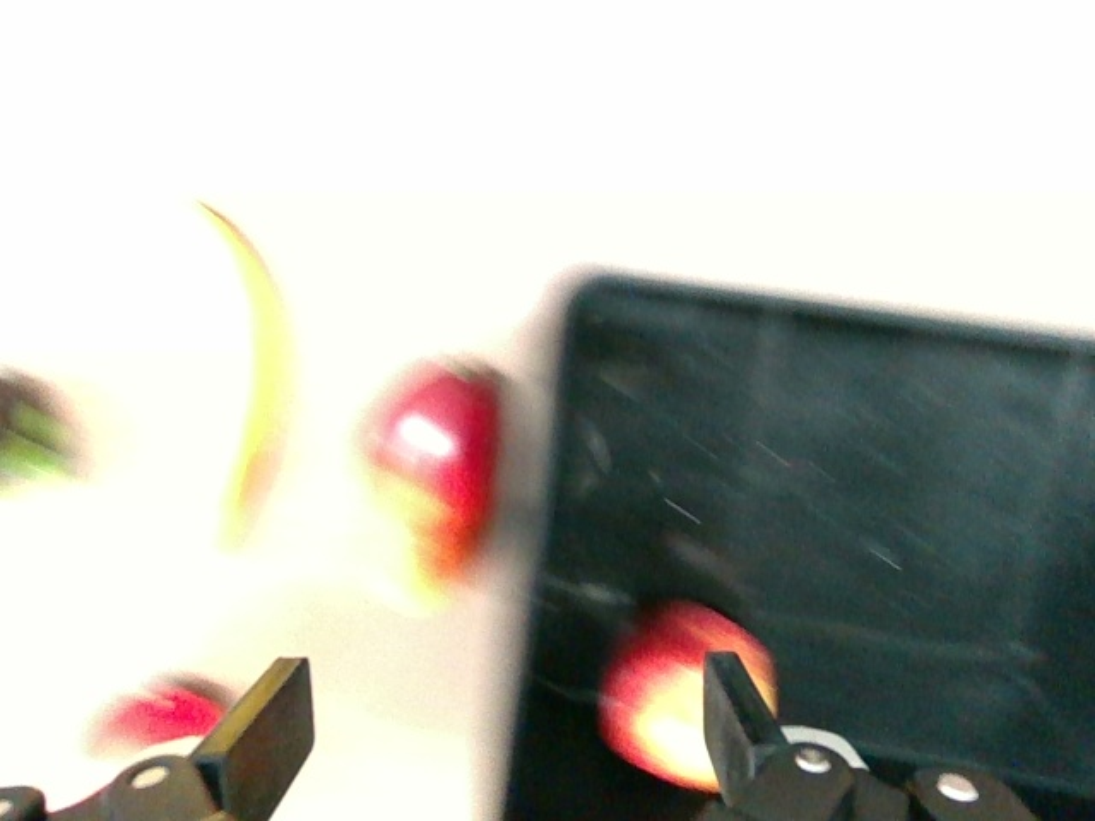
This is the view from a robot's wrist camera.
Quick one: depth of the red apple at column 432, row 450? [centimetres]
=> 26.5
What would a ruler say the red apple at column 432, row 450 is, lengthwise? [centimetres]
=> 9.7
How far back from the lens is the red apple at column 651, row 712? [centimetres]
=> 28.1
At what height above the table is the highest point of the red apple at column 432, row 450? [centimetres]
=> 5.6
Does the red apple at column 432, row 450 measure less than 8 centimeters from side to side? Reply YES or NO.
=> YES.
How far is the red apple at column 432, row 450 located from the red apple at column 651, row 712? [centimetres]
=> 14.5
